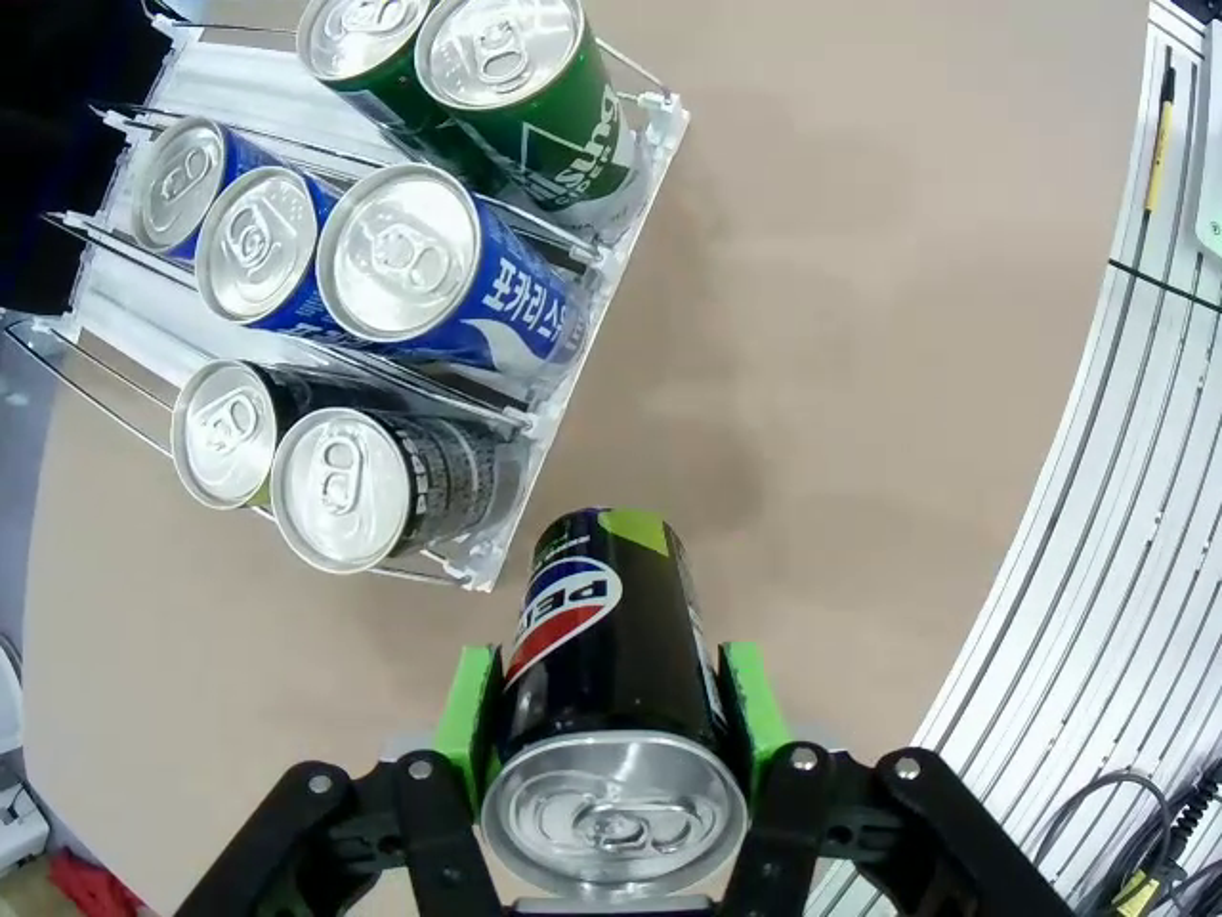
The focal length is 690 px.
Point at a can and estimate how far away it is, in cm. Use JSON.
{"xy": [426, 276], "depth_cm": 18.0}
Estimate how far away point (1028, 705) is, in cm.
41.1
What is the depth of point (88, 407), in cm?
37.8
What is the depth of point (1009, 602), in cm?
41.2
